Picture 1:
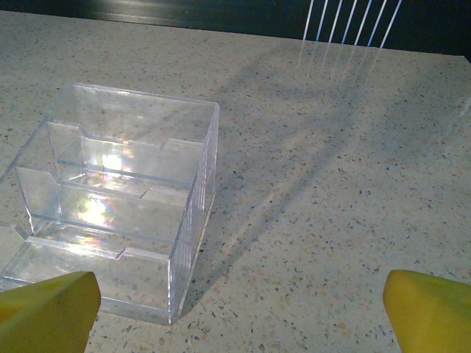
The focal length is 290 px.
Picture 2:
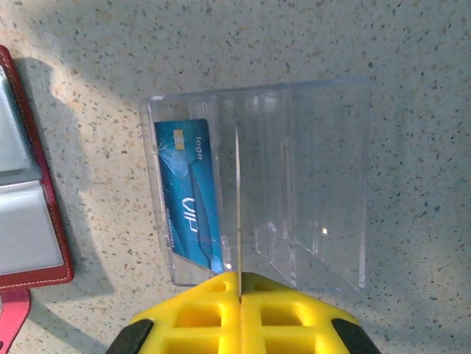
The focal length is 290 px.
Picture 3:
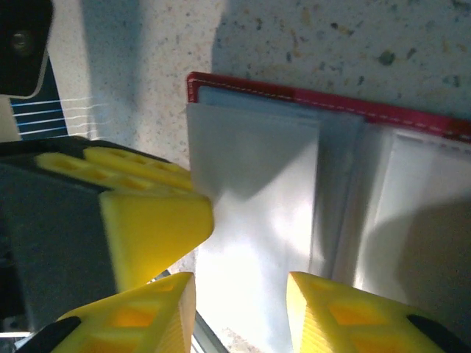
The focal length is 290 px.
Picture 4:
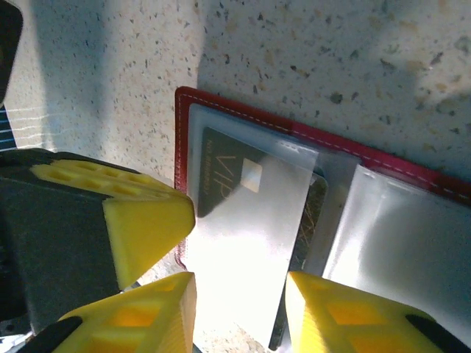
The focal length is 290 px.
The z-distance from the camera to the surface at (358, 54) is 8 centimetres.
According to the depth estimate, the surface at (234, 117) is 11 centimetres from the camera.
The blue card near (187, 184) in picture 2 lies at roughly 16 centimetres from the camera.
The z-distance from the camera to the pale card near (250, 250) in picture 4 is 12 centimetres.
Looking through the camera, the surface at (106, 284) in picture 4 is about 10 centimetres away.
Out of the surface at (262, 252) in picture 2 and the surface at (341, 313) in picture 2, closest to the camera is the surface at (341, 313) in picture 2.
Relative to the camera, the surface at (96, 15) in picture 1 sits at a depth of 42 centimetres.
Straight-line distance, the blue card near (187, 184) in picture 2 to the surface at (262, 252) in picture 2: 8 centimetres.
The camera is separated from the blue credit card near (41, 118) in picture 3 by 57 centimetres.
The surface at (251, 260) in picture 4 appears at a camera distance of 12 centimetres.
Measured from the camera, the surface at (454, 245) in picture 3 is 7 centimetres away.
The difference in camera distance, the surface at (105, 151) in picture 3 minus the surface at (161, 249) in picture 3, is 4 centimetres.
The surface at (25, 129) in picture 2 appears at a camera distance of 18 centimetres.
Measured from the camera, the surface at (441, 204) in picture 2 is 20 centimetres away.
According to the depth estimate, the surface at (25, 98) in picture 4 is 35 centimetres from the camera.
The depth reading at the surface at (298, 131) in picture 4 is 9 centimetres.
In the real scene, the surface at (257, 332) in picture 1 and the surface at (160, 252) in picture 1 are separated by 7 centimetres, point to point.
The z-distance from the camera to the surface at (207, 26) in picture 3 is 12 centimetres.
